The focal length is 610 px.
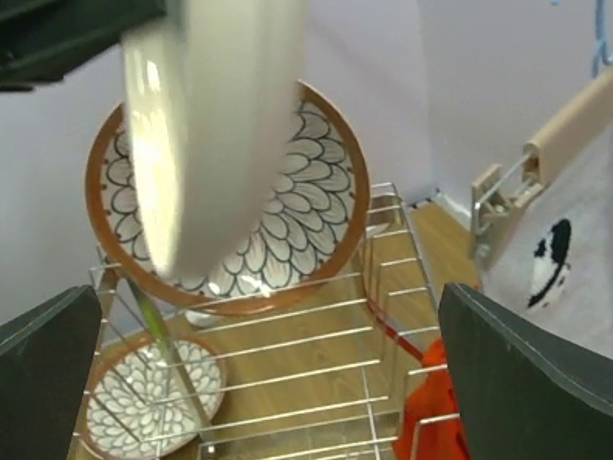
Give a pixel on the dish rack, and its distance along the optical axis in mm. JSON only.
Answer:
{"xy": [318, 370], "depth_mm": 792}

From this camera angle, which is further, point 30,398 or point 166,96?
point 166,96

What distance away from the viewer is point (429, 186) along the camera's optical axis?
111.1 cm

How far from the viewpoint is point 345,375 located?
0.818 metres

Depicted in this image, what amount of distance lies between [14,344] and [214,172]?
5.1 cm

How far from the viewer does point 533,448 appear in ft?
0.308

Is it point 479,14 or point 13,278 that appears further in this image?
point 13,278

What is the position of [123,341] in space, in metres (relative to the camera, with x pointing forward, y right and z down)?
(0.931, -0.283, 0.172)

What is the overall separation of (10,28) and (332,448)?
605 mm

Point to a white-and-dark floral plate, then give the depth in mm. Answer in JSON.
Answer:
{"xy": [302, 216], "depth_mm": 475}

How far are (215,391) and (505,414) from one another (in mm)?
736

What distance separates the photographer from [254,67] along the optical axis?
0.116 meters

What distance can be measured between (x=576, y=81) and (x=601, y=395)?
0.688 meters

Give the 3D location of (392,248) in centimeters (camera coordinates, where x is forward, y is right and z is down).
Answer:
(99.5, 13.9, 3.0)

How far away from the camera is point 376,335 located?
0.860m

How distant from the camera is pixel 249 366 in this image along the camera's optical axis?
85.8cm

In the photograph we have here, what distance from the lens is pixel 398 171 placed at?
106.1 cm

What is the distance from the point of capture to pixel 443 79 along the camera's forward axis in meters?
0.943

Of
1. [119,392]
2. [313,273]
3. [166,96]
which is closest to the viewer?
[166,96]
